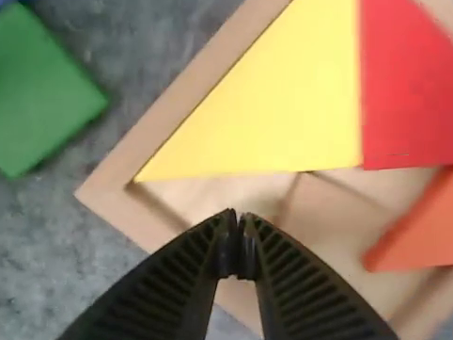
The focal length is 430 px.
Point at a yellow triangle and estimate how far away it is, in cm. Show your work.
Position in the image: (282, 112)
Edges: (242, 57), (359, 163)
Apparent size = √((359 - 242)² + (163 - 57)²) = 158 px
Physical size ≈ 5.3 cm
Distance = focal length × physical size / apparent size = 430 × 5.3 / 158 = 14.4 cm
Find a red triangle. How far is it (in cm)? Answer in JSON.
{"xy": [432, 112], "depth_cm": 14.4}
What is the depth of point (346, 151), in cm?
14.3
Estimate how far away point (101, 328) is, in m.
0.082
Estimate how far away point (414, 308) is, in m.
0.160
